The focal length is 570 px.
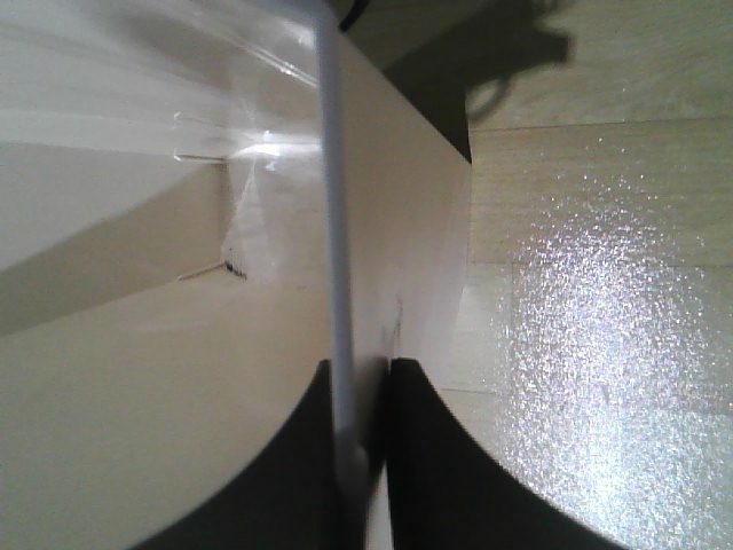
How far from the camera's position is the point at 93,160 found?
41.1cm

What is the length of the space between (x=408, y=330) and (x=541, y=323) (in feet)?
1.413

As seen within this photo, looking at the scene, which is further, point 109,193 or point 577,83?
point 577,83

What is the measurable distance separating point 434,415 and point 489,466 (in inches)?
0.61

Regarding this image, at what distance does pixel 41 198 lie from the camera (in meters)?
0.383

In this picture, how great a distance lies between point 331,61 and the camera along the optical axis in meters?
0.088

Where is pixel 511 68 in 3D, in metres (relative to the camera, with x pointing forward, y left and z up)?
(0.570, -0.146, 0.188)

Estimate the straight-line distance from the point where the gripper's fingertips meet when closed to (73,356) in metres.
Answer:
0.278

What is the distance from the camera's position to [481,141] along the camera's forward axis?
1.897ft

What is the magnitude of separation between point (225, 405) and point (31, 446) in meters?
0.094

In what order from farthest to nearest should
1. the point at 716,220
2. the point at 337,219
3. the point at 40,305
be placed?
the point at 716,220, the point at 40,305, the point at 337,219

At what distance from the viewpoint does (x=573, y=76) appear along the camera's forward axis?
55.1 centimetres

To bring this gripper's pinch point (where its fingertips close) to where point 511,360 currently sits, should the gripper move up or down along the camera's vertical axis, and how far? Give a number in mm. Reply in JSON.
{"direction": "down", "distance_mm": 74}

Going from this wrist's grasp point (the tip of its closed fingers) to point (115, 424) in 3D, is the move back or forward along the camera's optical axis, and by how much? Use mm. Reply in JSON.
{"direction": "forward", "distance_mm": 154}

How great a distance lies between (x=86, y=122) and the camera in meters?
0.334

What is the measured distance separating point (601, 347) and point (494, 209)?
6.56 inches

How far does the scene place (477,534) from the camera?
0.199 feet

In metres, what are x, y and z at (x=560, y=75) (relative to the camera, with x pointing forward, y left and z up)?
(0.556, -0.190, 0.176)

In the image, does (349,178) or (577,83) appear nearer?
(349,178)

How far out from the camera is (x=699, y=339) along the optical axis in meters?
0.514

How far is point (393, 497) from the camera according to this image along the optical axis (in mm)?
95

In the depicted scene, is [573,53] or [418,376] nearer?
[418,376]

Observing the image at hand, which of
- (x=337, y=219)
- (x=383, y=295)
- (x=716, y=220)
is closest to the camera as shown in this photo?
(x=337, y=219)

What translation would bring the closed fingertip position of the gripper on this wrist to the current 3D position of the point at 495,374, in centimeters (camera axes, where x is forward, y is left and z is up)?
(45.2, -13.1, -8.9)

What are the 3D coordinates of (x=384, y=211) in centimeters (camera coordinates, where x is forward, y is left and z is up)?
(12.0, -0.4, 0.9)

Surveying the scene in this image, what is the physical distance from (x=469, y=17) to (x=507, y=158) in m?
0.148

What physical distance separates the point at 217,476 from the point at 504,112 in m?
0.447
